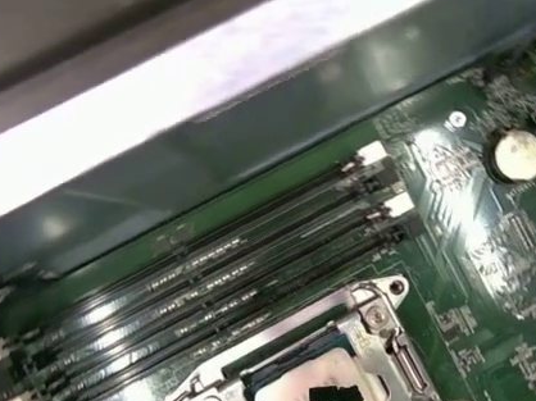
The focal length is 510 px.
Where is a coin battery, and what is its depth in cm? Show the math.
Position in the image: (518, 153)
Edges: (518, 130), (518, 182)
Size in pixels = 182 - 130 = 52 px
Real size: about 2.0 cm
Depth = focal length * real size / size in pixels = 510 * 2.0 / 52 = 19.6 cm
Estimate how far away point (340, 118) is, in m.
0.18
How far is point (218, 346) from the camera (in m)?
0.19
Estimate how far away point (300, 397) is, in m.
0.18
